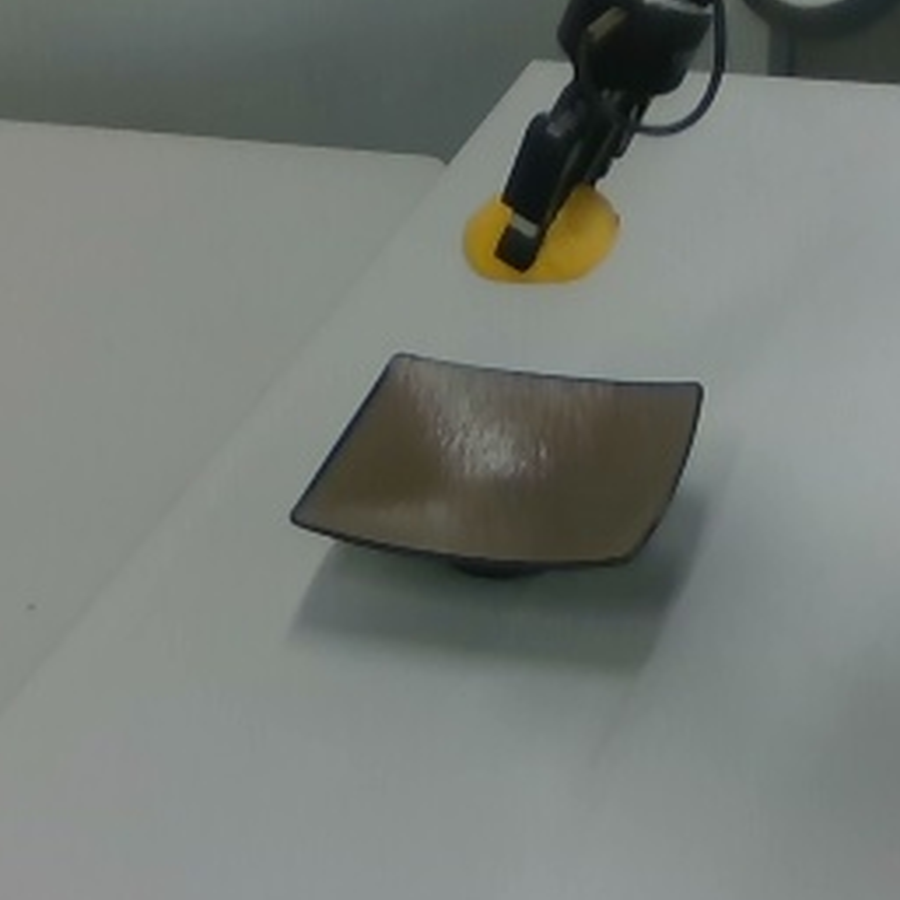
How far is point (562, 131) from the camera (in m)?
1.134
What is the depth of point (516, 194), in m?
1.172
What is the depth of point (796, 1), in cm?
97.1
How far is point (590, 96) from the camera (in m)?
1.144
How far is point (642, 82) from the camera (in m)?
1.135
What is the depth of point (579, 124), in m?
1.155
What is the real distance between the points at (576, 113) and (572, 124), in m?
0.010
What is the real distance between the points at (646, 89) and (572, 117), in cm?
4.1
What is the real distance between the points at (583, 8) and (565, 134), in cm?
6.6
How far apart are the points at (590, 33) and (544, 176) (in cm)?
7.8
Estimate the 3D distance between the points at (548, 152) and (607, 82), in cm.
4.8
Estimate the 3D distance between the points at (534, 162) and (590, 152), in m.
0.041
